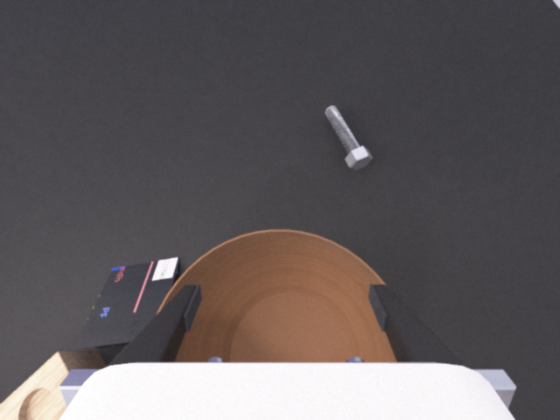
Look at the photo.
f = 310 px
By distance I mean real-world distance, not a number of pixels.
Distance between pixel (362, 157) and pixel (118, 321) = 23 centimetres
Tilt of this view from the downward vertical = 24°
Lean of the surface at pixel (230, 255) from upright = 7°
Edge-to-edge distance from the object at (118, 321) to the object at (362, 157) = 17 centimetres
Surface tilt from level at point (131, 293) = 26°
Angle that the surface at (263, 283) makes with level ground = 53°
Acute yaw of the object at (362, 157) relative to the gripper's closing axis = 70°
